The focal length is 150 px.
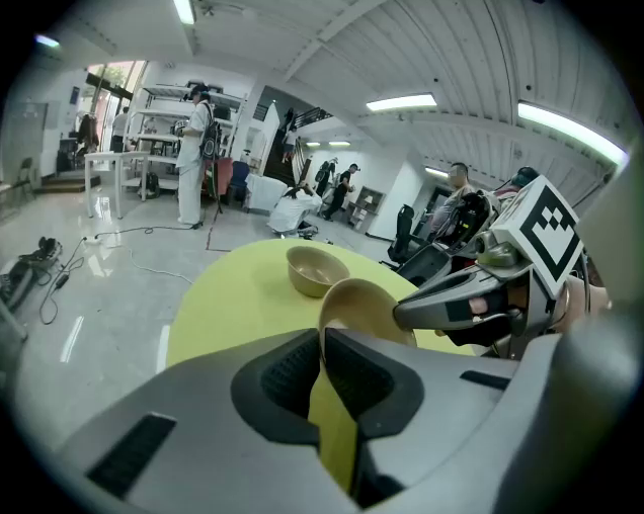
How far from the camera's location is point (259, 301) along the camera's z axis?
211 millimetres

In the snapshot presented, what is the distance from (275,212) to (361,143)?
448.2 cm

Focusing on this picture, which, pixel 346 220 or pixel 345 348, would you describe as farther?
pixel 346 220

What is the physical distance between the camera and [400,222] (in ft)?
7.232

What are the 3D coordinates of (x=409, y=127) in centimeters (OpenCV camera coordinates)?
(204.6, -300.1, 265.3)

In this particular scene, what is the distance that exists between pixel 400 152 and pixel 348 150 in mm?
1884

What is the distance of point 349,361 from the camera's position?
81mm

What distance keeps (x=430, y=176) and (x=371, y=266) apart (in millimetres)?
6070

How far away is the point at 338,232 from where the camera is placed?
3.689m

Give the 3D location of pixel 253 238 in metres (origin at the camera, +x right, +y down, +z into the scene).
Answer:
(-0.900, -0.247, 1.917)

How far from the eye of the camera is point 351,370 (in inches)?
3.10

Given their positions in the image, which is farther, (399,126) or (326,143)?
(326,143)

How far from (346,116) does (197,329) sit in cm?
480.5

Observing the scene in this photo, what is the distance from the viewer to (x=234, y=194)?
9.330 feet

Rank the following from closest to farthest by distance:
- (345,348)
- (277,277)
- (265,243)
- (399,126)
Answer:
(345,348)
(277,277)
(265,243)
(399,126)

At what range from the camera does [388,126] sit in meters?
3.033

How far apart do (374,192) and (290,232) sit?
3.352 meters

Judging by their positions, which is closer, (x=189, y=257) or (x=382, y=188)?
(x=189, y=257)

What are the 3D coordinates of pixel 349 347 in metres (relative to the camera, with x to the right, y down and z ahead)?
(0.016, 0.053, 0.082)

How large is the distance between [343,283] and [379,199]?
4.730 metres

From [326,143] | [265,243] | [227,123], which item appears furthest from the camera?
[326,143]

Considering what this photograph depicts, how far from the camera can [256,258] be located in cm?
29.4

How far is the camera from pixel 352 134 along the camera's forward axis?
4267 millimetres
